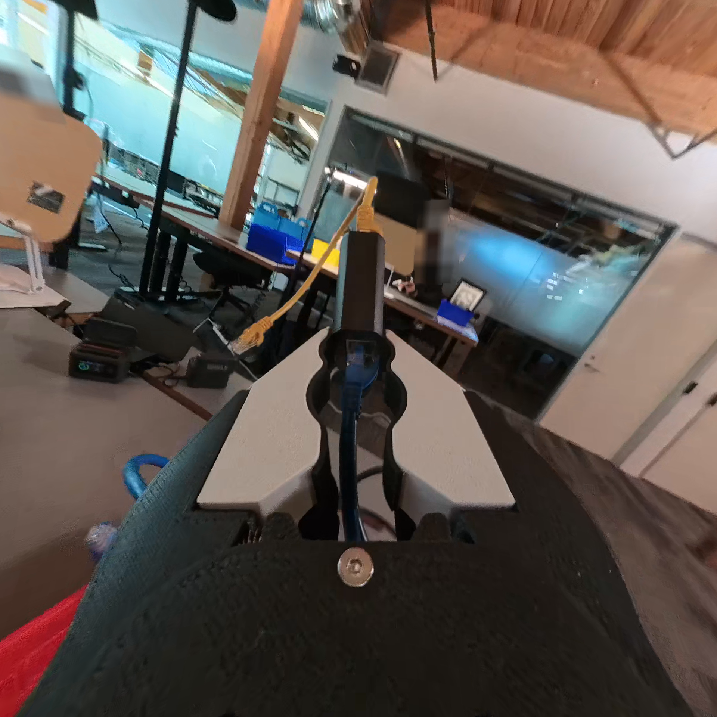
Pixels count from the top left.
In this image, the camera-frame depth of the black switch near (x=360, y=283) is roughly 124 millimeters.
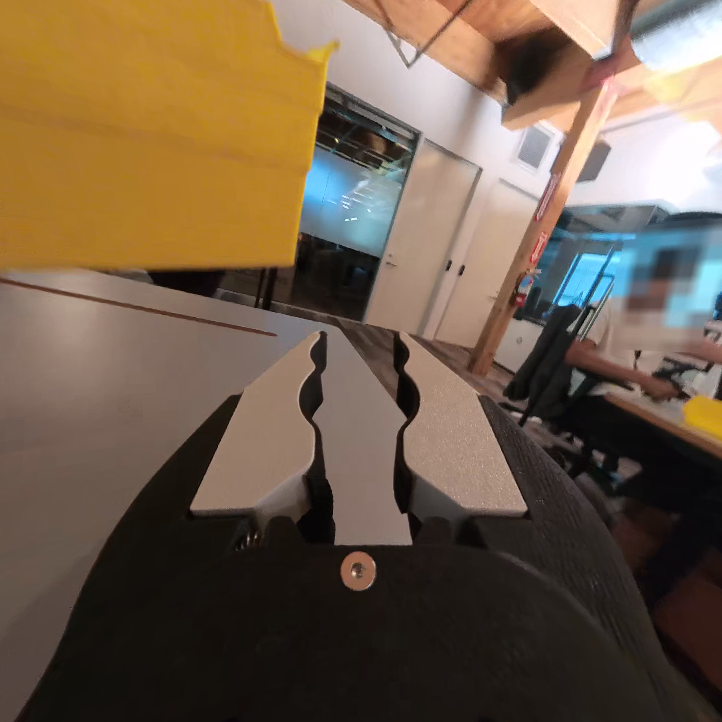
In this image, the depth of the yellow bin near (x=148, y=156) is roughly 122 millimeters.
